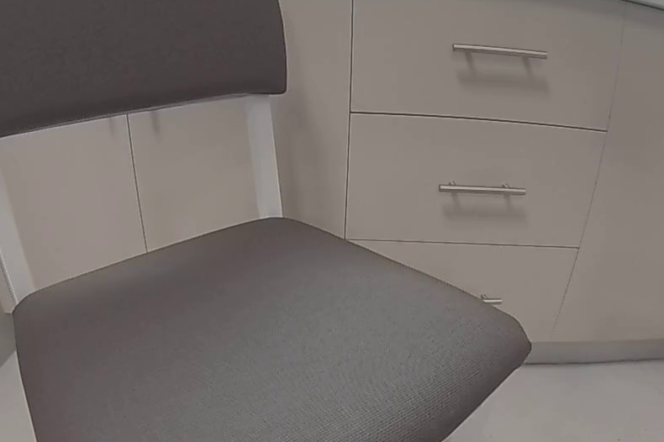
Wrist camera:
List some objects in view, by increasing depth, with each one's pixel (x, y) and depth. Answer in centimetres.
1. beige drawer cabinet: [412, 178]; 71.5 cm
2. beige drawer cabinet: [529, 283]; 78.6 cm

